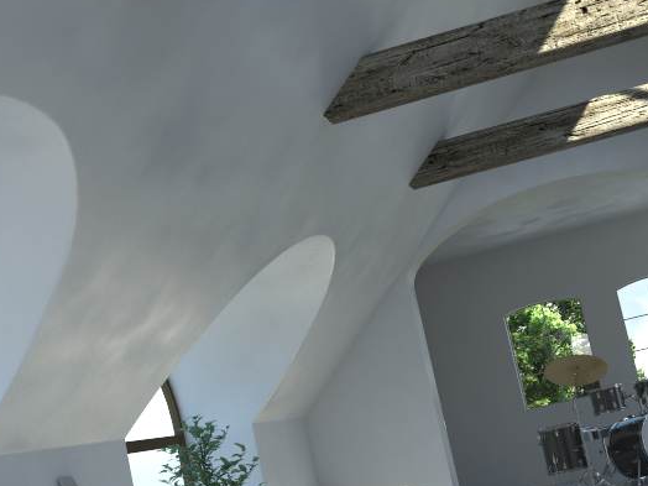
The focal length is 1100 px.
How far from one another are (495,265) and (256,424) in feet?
21.5

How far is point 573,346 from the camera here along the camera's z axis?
1313 centimetres

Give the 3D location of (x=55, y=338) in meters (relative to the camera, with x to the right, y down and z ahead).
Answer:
(-1.05, 0.38, 4.39)

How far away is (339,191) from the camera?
6161 mm

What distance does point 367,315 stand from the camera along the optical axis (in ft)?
27.4

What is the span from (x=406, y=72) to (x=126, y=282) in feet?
5.47

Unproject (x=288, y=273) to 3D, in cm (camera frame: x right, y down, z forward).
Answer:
(-22, 20, 692)

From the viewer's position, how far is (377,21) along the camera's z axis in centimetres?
523

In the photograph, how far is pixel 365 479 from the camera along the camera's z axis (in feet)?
27.4

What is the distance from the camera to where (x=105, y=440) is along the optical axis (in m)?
5.43

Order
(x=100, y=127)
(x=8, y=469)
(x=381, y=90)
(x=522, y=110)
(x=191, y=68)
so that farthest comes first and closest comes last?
1. (x=522, y=110)
2. (x=381, y=90)
3. (x=8, y=469)
4. (x=191, y=68)
5. (x=100, y=127)

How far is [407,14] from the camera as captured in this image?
5481mm

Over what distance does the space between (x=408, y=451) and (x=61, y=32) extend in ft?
18.3

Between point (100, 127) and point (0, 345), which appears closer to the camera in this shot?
point (100, 127)

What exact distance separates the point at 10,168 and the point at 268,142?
1.47 m

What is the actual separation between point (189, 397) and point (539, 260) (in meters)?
6.80

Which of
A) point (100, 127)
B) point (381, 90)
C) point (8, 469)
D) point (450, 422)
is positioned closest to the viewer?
point (100, 127)

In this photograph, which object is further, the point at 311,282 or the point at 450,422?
the point at 450,422

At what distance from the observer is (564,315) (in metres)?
13.2

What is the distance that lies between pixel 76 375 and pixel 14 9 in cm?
204

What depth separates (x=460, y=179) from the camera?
8296 mm

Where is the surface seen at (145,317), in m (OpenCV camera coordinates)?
(-0.79, 0.33, 4.98)

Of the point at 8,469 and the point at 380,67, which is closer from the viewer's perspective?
the point at 8,469
